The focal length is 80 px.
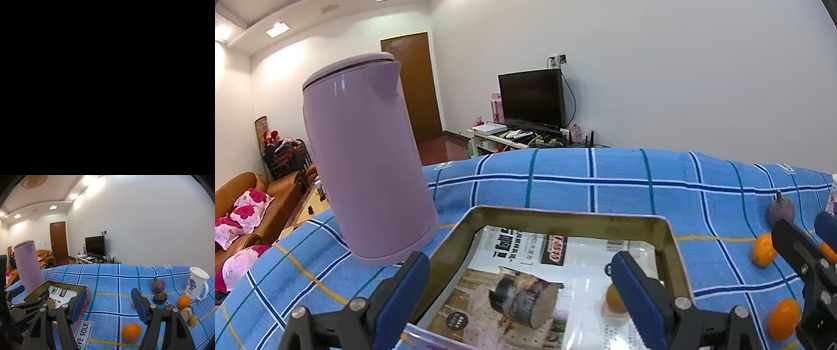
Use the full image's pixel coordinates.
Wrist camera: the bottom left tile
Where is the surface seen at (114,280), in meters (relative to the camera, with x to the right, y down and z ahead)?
(0.020, 0.050, 0.305)

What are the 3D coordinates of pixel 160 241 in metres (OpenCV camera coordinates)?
(0.745, -0.378, 0.983)

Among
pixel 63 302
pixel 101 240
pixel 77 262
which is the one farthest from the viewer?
pixel 77 262

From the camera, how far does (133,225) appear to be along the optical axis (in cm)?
122.1

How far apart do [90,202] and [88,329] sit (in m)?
2.707

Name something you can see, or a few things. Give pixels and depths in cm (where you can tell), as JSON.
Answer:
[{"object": "tall lilac kettle", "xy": [29, 268]}, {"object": "orange kumquat", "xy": [131, 332], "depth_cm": 11.4}, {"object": "purple fruit", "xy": [158, 286], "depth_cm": 23.2}, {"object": "pink rectangular tin", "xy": [80, 287]}, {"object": "white printed mug", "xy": [197, 284]}]

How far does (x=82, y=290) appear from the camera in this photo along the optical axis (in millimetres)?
107

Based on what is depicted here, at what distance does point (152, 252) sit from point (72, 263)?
3.099 meters

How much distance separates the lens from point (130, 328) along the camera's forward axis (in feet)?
0.395

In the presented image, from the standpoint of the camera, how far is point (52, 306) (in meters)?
0.187

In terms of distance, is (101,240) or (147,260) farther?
(101,240)

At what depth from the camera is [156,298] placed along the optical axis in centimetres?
20.2

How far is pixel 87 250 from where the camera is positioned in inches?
87.24

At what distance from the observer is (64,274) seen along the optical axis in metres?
0.338

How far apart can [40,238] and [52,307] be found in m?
4.406

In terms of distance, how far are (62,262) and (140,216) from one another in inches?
143.34

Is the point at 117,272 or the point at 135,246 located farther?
the point at 135,246

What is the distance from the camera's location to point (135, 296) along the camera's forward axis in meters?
0.096
